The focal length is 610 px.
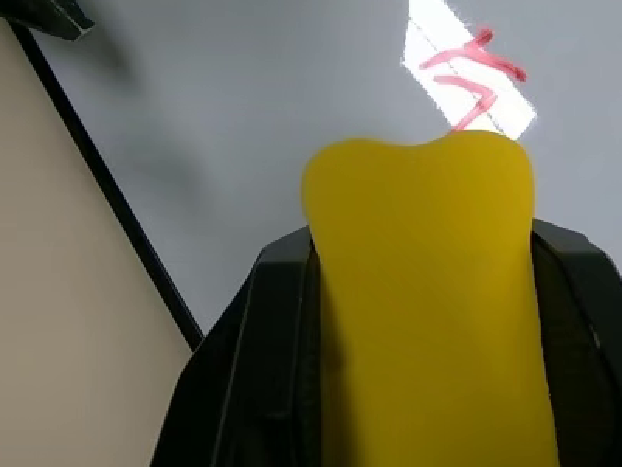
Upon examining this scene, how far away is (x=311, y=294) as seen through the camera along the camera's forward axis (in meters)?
0.08

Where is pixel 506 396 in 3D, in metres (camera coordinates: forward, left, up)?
(0.080, -0.026, -0.021)

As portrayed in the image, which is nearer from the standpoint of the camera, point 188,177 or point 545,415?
point 545,415

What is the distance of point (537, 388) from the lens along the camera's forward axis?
80 mm

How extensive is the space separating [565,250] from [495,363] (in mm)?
18

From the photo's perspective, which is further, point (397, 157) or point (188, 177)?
point (188, 177)

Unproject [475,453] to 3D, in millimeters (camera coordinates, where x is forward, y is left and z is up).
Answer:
(78, -21, -28)

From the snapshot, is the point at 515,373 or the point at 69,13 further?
the point at 69,13

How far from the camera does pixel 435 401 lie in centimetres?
8.0

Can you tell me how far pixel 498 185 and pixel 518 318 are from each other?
2.0cm

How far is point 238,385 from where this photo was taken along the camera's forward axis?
0.07m

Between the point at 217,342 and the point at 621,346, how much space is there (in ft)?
0.15

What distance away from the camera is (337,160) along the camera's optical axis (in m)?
0.09

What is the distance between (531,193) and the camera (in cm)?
9.0

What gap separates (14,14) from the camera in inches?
4.79

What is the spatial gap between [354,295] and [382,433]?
18 mm

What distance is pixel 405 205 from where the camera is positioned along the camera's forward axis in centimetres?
8.9

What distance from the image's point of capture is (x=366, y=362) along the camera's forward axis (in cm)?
8.3

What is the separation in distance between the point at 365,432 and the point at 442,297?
21mm

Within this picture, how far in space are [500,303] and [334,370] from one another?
0.080 ft

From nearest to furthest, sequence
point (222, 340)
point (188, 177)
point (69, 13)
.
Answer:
point (222, 340) → point (69, 13) → point (188, 177)

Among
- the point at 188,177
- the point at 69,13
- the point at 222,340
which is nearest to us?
the point at 222,340

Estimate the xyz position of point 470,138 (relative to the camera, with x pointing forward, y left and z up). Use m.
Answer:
(0.092, -0.025, 0.015)
